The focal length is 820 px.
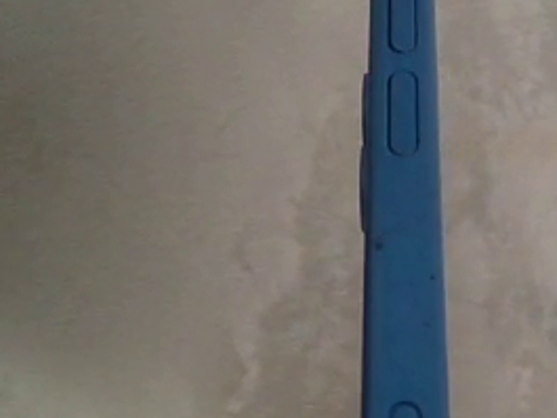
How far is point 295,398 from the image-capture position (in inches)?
8.85

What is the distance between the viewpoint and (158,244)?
185 millimetres

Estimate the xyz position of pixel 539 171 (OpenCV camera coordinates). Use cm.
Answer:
(12.9, -1.9, 39.5)

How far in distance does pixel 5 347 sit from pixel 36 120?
0.138 feet

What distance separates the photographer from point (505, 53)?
1.168 feet

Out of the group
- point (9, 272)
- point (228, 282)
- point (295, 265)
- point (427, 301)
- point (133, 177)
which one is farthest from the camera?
point (295, 265)

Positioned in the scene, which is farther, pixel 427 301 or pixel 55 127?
pixel 55 127

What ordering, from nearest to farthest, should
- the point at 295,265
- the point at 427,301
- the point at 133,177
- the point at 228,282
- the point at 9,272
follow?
the point at 427,301 → the point at 9,272 → the point at 133,177 → the point at 228,282 → the point at 295,265

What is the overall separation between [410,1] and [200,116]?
0.354ft

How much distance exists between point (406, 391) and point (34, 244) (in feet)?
0.343

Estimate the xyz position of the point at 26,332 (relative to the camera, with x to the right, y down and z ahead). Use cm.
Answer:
(-4.6, 2.3, 15.7)

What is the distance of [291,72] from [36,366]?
0.347 feet

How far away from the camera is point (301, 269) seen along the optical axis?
0.228 metres

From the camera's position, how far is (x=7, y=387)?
0.154m

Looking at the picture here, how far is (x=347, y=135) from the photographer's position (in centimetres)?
24.9

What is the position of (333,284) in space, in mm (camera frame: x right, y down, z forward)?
(17, 22, 242)

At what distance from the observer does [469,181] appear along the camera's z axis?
1.062ft

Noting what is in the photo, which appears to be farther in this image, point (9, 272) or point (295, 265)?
point (295, 265)

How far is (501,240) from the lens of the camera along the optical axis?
13.89 inches

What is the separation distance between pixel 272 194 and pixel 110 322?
0.202ft

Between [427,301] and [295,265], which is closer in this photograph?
[427,301]

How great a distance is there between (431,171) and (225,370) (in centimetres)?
13.0

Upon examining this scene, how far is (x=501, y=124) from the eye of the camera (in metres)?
0.352
